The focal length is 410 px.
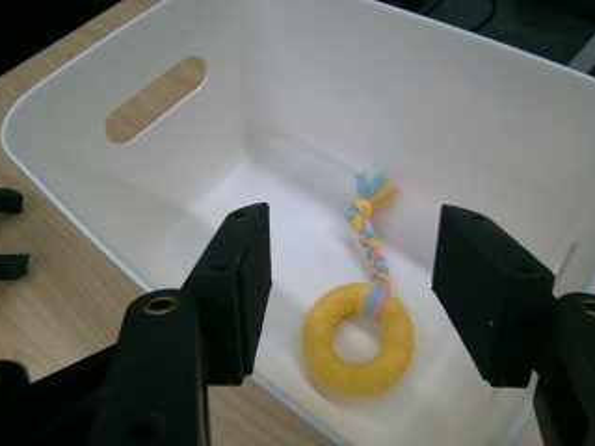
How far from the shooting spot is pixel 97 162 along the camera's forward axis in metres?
0.259

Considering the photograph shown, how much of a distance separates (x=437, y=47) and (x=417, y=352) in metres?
0.181

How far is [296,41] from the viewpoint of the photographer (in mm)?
271

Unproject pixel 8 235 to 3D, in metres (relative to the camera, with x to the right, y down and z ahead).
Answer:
(-0.249, 0.010, 0.361)

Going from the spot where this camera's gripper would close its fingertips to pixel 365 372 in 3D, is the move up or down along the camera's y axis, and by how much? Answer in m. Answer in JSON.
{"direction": "down", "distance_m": 0.083}

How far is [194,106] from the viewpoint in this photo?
291 millimetres

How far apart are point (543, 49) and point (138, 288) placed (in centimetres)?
145.5

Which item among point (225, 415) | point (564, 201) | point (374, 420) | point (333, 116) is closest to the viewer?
point (564, 201)

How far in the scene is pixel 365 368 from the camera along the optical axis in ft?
0.791

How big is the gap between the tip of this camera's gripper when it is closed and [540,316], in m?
0.051

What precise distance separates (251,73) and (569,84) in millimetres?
208

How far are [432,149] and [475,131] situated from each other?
3.6 centimetres

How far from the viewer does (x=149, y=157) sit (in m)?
0.286

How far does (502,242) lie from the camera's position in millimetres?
82

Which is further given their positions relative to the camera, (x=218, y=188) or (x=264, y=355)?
(x=218, y=188)

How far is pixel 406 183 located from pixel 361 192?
35 mm

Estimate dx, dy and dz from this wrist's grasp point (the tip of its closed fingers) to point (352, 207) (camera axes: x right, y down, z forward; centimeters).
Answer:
(2.4, -1.8, 17.3)

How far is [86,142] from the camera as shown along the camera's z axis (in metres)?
0.246

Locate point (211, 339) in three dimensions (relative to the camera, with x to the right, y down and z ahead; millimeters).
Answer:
(-16, 22, 76)

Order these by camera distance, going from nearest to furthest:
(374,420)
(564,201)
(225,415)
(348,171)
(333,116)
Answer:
(564,201) < (374,420) < (225,415) < (333,116) < (348,171)

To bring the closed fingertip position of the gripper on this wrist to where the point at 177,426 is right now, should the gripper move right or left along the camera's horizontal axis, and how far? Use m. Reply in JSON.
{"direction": "left", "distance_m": 0.029}

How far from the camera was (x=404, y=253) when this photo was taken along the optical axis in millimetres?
289

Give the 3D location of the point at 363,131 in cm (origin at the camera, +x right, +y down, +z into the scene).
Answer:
(4.8, -6.7, 29.1)

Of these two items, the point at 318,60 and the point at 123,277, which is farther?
the point at 123,277

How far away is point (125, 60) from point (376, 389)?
0.242 metres

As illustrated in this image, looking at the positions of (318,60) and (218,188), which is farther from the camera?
(218,188)

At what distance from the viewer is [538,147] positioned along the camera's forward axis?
0.204 meters
